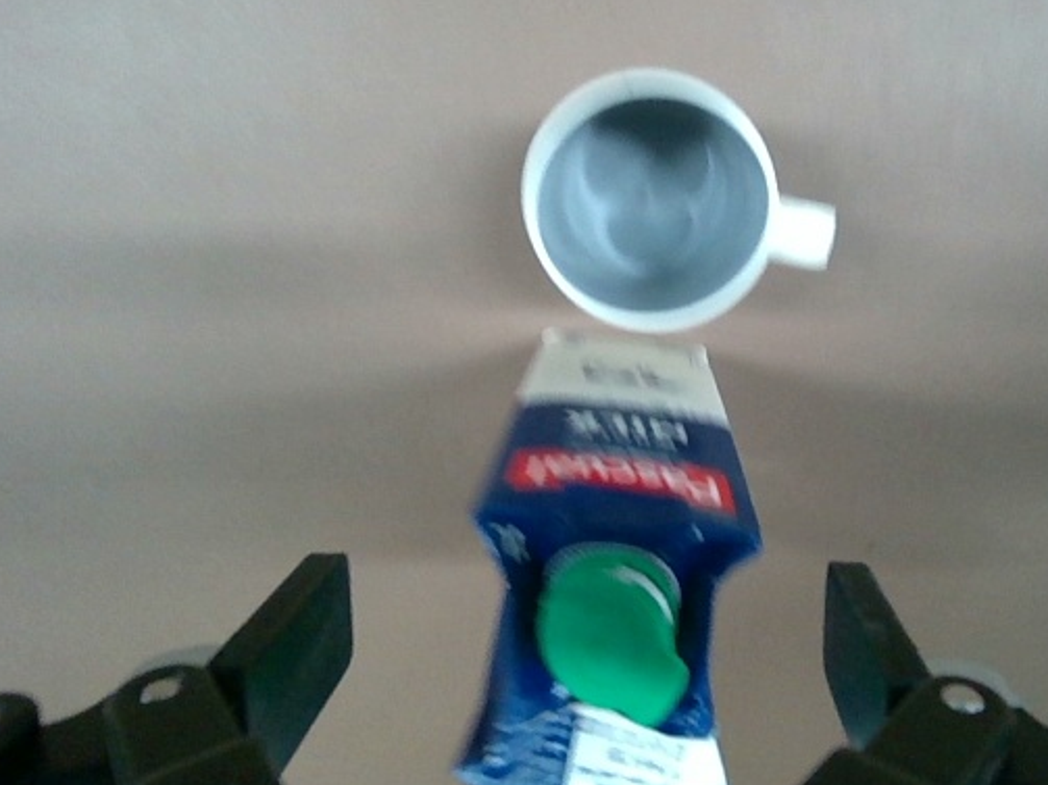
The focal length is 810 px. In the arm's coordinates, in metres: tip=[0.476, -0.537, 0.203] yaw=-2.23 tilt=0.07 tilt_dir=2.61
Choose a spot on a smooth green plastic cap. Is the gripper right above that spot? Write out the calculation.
Smooth green plastic cap: at (607, 615)
Where the gripper would land: (593, 560)
Gap right in the picture ≈ 0.003 m
Gap up in the picture ≈ -0.010 m
Picture right, in the arm's axes = (cos(yaw), sin(yaw)) = (cos(-2.23), sin(-2.23)) = (-0.612, -0.790)
Picture up, in the arm's axes = (-sin(yaw), cos(yaw)) = (0.790, -0.612)
Move = gap right · picture right + gap up · picture up = 0.003 · (-0.612, -0.790) + (-0.010) · (0.790, -0.612) = (-0.010, 0.004) m
New position = tip + move = (0.476, -0.537) + (-0.010, 0.004) = (0.466, -0.533) m
Length of the move = √((-0.010)² + 0.004²) = 0.011 m
Lined up (within 0.02 m)? 0.011 < 0.02, so yes
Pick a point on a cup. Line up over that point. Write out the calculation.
Cup: at (659, 217)
Where the gripper would land: (593, 560)
Gap right in the picture ≈ 0.022 m
Gap up in the picture ≈ 0.068 m
Picture right, in the arm's axes = (cos(yaw), sin(yaw)) = (cos(-2.23), sin(-2.23)) = (-0.612, -0.790)
Picture up, in the arm's axes = (-sin(yaw), cos(yaw)) = (0.790, -0.612)
Move = gap right · picture right + gap up · picture up = 0.022 · (-0.612, -0.790) + 0.068 · (0.790, -0.612) = (0.040, -0.059) m
New position = tip + move = (0.476, -0.537) + (0.040, -0.059) = (0.516, -0.596) m
Length of the move = √(0.040² + (-0.059)²) = 0.071 m
Lined up already (within 0.02 m)? 0.071 ≥ 0.02, so no
